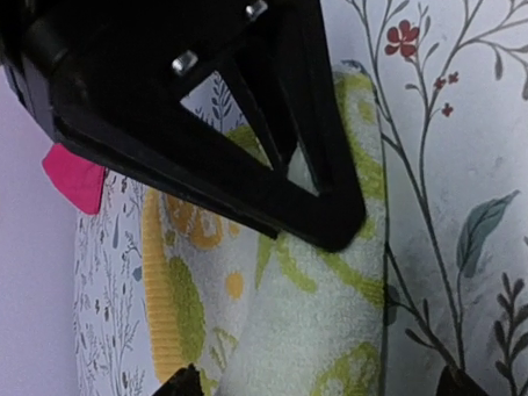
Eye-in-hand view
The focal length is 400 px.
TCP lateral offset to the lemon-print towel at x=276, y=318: Left by 1.1 cm.
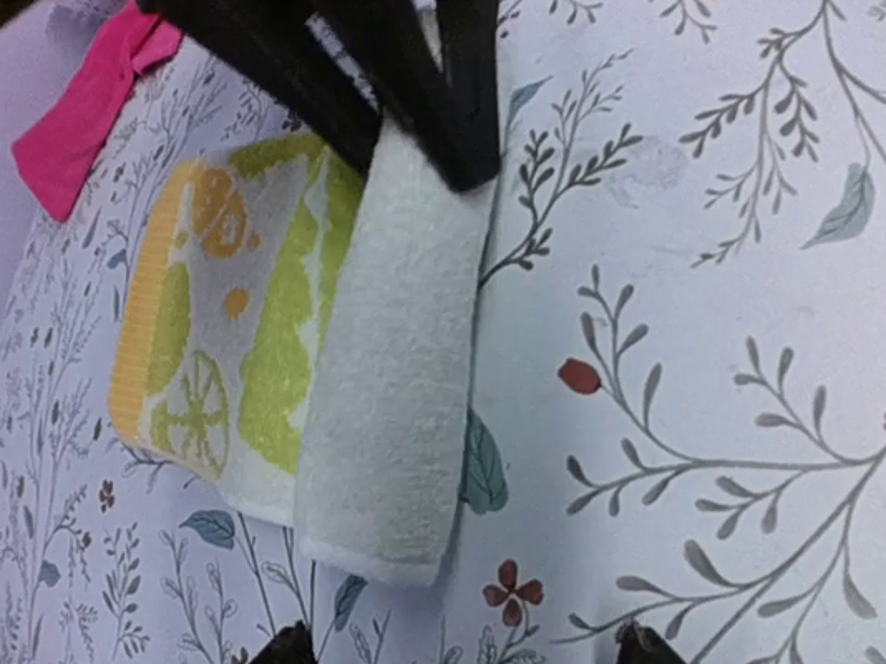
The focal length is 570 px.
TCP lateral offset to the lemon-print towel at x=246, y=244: Left by 7.8 cm.
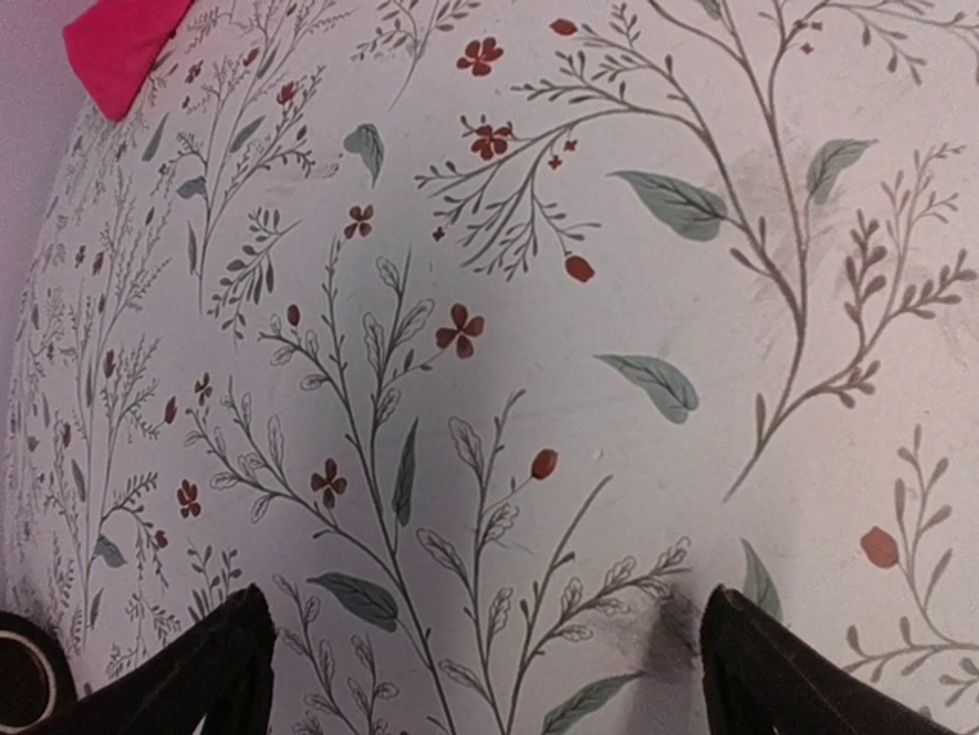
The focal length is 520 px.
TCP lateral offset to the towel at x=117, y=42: Left by 25.2 cm.
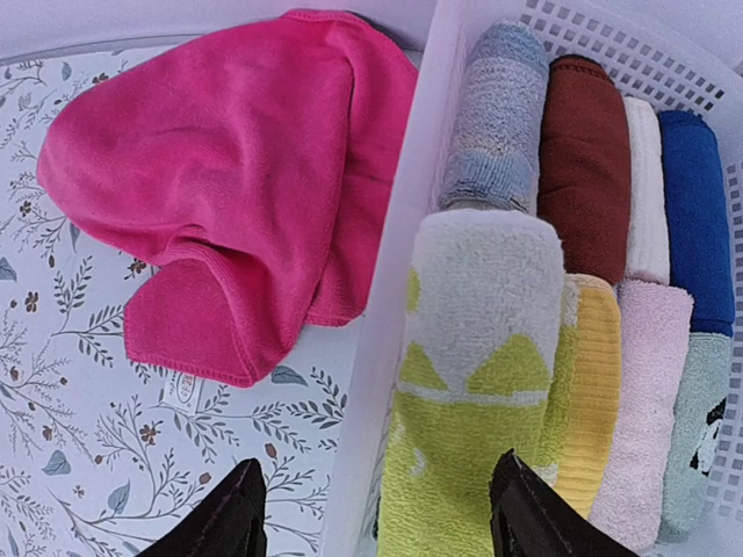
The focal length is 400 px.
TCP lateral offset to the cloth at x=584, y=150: Right by 11.6 cm.
